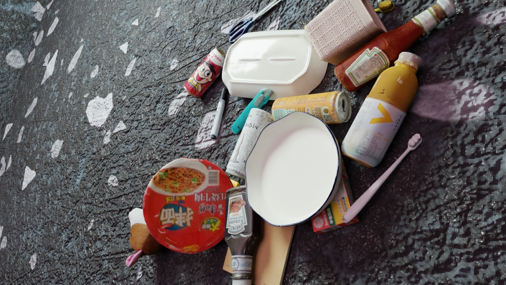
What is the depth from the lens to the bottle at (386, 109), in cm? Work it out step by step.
Edges: (413, 53), (356, 161)
Real size across the view: about 19.7 cm
Size in the image = sqrt((413 - 356)^2 + (161 - 53)^2) = 122 px
Focal length: about 360 px
Distance = focal length * real size / size in the image = 360 * 19.7 / 122 = 58.1 cm
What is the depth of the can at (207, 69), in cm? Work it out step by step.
Edges: (223, 52), (189, 94)
Real size across the view: about 14.0 cm
Size in the image = sqrt((223 - 189)^2 + (94 - 52)^2) = 54 px
Distance = focal length * real size / size in the image = 360 * 14.0 / 54 = 93.3 cm
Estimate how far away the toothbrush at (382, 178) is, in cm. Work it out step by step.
Edges: (420, 135), (344, 222)
Real size across the view: about 18.1 cm
Size in the image = sqrt((420 - 344)^2 + (222 - 135)^2) = 116 px
Distance = focal length * real size / size in the image = 360 * 18.1 / 116 = 56.2 cm
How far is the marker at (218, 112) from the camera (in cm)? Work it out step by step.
Edges: (225, 87), (213, 139)
Real size across the view: about 13.1 cm
Size in the image = sqrt((225 - 213)^2 + (139 - 87)^2) = 53 px
Distance = focal length * real size / size in the image = 360 * 13.1 / 53 = 89.0 cm
